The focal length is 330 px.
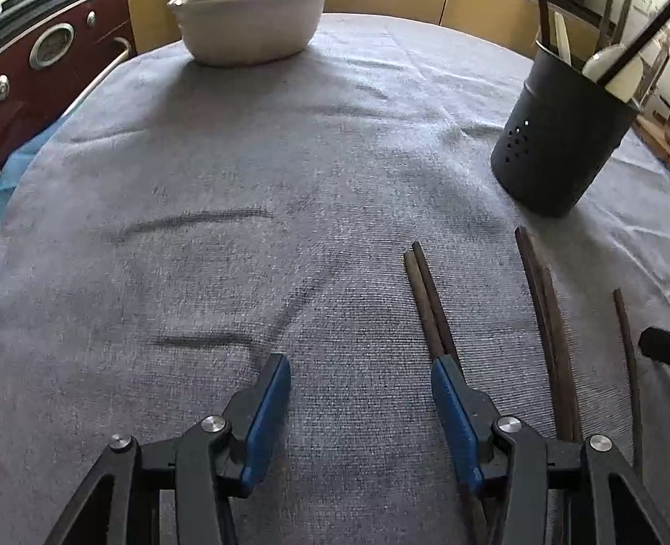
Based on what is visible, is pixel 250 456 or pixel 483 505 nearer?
pixel 250 456

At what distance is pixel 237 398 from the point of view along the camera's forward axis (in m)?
0.090

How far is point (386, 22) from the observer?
0.417 metres

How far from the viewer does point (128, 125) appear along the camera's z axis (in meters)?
0.218

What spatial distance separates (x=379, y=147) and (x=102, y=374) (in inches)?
8.22

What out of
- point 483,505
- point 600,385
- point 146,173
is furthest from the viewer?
point 146,173

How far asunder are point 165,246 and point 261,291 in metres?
0.061

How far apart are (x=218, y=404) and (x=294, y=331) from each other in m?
0.044

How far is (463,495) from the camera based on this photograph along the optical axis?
0.326 feet

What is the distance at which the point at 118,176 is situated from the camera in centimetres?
18.2

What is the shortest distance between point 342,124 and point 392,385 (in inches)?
7.14

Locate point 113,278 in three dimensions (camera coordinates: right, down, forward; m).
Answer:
(-0.116, 0.003, 0.142)

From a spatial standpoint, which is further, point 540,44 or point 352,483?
point 540,44

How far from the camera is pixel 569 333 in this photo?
14.0 centimetres

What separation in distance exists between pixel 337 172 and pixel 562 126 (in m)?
0.138

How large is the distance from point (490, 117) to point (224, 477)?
31.8 centimetres

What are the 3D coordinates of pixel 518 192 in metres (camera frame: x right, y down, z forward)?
(0.121, -0.054, 0.187)

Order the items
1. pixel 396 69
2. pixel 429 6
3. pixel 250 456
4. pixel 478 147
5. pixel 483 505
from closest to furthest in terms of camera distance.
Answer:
pixel 250 456, pixel 483 505, pixel 478 147, pixel 396 69, pixel 429 6

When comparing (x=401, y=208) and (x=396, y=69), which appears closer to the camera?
(x=401, y=208)

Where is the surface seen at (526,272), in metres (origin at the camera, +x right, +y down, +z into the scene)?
(0.106, 0.000, 0.158)

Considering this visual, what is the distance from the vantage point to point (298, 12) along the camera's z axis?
240 millimetres

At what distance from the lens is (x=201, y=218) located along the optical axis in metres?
0.165

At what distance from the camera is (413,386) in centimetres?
12.5
